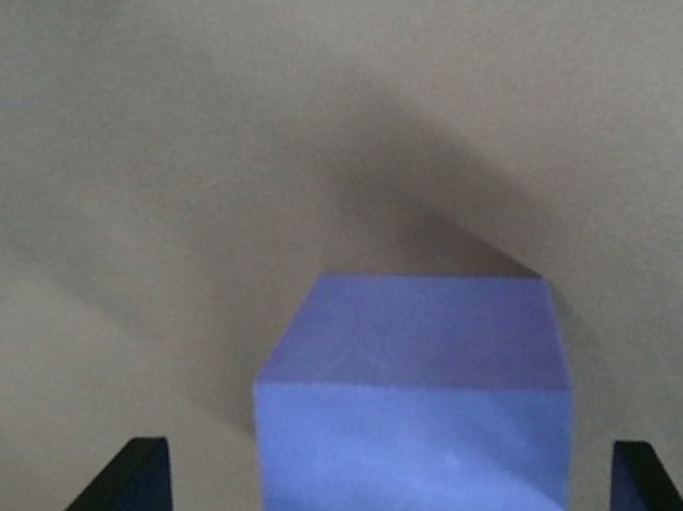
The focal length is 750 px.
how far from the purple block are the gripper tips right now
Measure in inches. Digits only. 1.3
